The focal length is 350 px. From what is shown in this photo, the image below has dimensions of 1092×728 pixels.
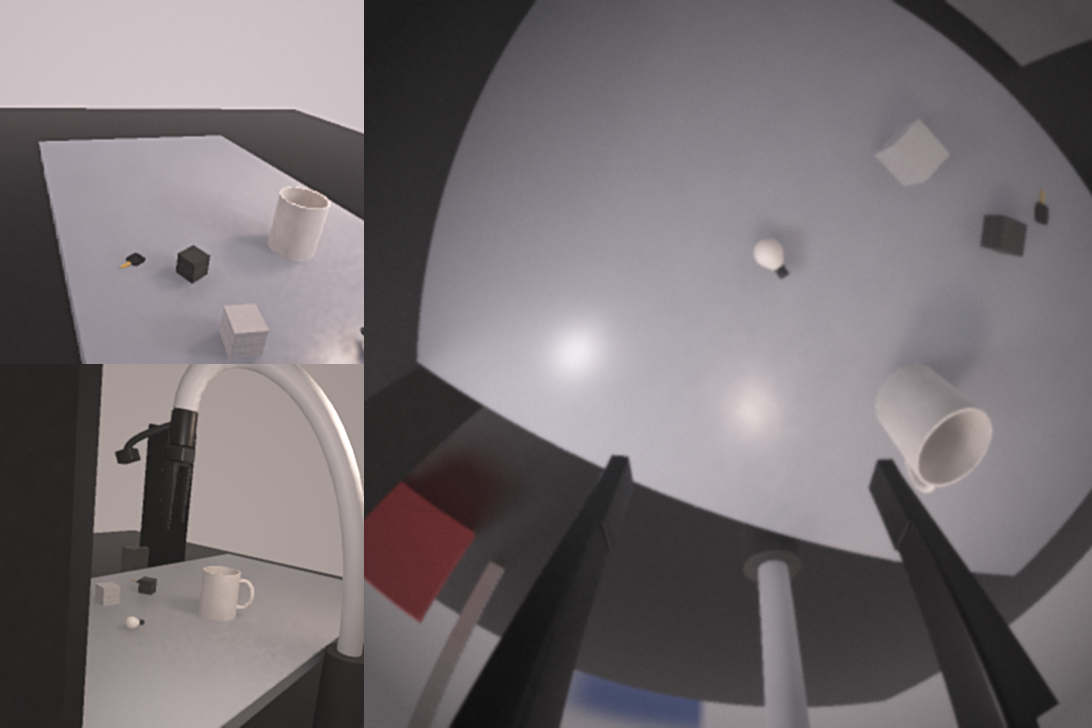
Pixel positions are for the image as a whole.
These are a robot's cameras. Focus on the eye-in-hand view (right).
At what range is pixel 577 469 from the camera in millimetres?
1388

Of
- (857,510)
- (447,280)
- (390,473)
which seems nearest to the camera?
(447,280)

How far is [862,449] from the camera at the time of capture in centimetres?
40.0

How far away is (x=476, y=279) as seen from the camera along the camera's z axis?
1.078 feet

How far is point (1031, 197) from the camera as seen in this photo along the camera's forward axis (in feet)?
0.910

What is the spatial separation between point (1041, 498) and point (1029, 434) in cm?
22.0

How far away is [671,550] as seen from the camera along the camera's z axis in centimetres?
156.2

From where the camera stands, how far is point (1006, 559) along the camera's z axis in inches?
20.60

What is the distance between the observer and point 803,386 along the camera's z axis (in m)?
0.370

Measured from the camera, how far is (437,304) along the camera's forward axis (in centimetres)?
33.8

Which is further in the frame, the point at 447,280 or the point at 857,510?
the point at 857,510

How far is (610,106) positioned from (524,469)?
160.6 centimetres

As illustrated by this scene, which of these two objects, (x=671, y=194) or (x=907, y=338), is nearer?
(x=671, y=194)

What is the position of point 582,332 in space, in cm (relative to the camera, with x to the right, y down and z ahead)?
(-15.5, -3.3, 35.1)

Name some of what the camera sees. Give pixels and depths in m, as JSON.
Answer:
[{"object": "block", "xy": [911, 153], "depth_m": 0.240}, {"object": "bulb", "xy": [771, 257], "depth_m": 0.297}, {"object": "key", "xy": [1041, 209], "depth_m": 0.278}, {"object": "mug", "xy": [919, 412], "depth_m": 0.288}]

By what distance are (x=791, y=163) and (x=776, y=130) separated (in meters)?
0.036

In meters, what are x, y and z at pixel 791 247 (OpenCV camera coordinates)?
(0.060, -0.111, 0.318)

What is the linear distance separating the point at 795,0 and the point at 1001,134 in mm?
276
